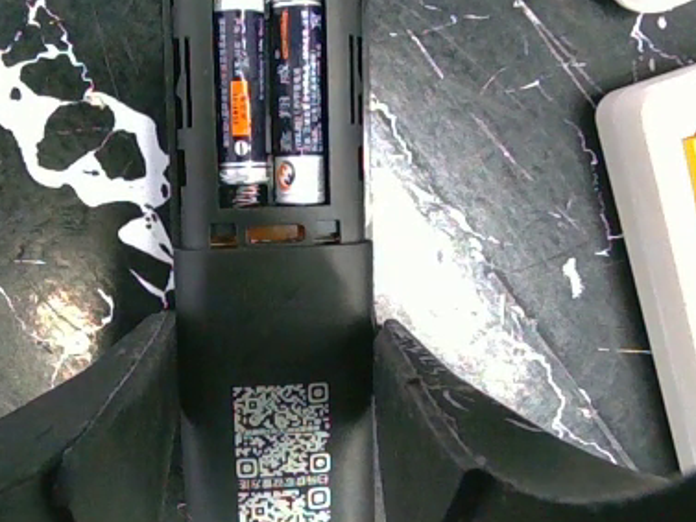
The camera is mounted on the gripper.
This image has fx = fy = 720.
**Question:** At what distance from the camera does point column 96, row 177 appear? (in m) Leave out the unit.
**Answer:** 0.142

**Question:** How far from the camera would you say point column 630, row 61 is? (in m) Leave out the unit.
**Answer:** 0.159

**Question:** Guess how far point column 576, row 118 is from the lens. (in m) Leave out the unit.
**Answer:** 0.159

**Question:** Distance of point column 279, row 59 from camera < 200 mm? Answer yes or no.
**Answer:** yes

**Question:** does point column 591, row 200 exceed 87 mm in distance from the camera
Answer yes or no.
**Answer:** yes

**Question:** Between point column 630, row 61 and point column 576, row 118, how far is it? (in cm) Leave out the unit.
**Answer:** 1.7

